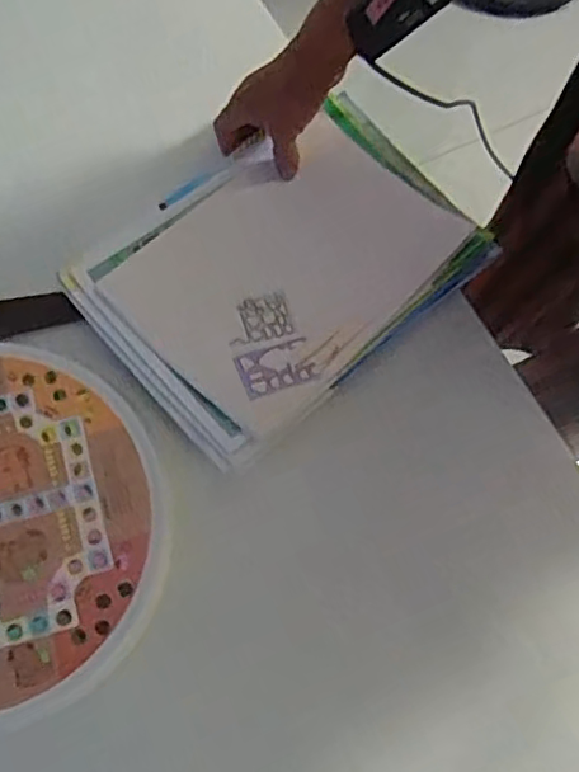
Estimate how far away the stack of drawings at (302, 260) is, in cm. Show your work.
Edges: (139, 385), (407, 161)
True span ≈ 28.4 cm
Span in pixels = √((407 - 139)² + (385 - 161)²) = 349 px
Focal length ≈ 730 px
Depth = focal length × true span / span in pixels = 730 × 28.4 / 349 = 59.4 cm
